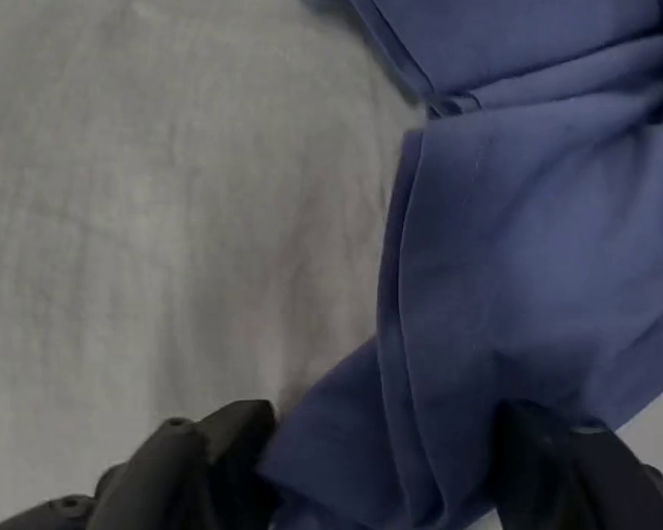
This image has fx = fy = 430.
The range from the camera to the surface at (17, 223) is 13cm.
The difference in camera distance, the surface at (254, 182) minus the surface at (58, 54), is -2cm.
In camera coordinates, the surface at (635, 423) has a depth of 13cm.
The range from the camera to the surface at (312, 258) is 13cm.
